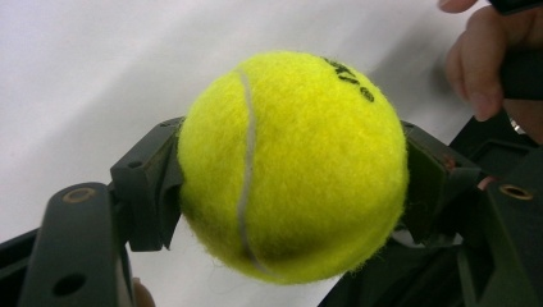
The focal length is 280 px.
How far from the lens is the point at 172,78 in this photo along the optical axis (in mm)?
147

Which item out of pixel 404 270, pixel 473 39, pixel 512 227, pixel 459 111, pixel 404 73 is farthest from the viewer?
pixel 404 270

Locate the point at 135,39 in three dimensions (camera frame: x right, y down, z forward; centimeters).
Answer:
(-6.9, -5.8, 13.9)

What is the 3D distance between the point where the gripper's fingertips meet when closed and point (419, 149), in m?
0.050

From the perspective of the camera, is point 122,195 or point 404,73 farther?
point 404,73

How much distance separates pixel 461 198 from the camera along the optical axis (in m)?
0.065

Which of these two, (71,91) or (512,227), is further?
(71,91)

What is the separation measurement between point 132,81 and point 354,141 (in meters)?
0.127

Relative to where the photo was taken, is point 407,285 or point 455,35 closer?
point 455,35

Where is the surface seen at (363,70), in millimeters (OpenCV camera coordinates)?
(61, -55, 184)

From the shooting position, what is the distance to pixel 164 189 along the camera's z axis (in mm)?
69

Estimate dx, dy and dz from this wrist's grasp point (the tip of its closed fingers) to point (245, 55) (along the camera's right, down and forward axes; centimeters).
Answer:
(-2.0, -5.1, 5.0)

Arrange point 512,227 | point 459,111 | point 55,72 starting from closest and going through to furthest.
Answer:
point 512,227, point 55,72, point 459,111

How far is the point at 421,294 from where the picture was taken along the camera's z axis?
274 mm

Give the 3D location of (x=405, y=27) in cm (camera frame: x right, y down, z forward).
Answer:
(9.2, -8.7, 19.0)

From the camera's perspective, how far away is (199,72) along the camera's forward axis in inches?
5.95

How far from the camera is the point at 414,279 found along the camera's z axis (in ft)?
0.901

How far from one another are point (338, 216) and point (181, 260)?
0.451 feet

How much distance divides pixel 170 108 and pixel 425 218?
0.129 metres

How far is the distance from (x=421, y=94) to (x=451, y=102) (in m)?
0.031

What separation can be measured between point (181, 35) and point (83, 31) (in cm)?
4.4

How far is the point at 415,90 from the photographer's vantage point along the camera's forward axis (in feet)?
0.660

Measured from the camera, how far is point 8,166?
0.130m

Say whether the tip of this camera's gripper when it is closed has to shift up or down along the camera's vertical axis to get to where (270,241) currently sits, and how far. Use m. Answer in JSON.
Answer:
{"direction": "down", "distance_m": 0.023}

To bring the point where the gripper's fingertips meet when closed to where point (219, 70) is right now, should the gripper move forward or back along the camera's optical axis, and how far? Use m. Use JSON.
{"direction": "forward", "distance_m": 0.047}

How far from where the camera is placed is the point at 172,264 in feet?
0.535

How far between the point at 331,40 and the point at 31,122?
167 mm
